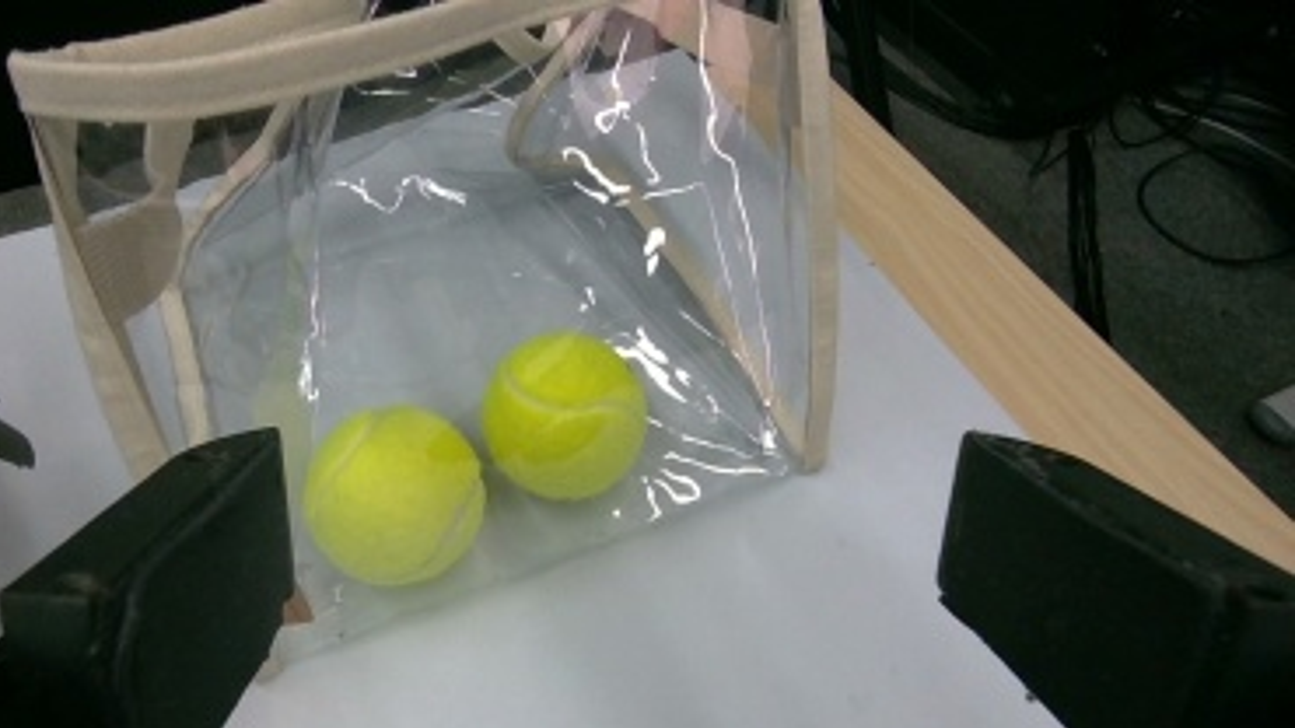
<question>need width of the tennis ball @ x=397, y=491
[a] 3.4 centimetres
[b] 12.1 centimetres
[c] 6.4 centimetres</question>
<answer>c</answer>
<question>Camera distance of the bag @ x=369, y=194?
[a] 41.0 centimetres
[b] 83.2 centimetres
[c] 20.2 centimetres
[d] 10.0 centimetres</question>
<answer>a</answer>
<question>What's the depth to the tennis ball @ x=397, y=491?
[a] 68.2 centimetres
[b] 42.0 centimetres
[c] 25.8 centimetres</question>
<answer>c</answer>
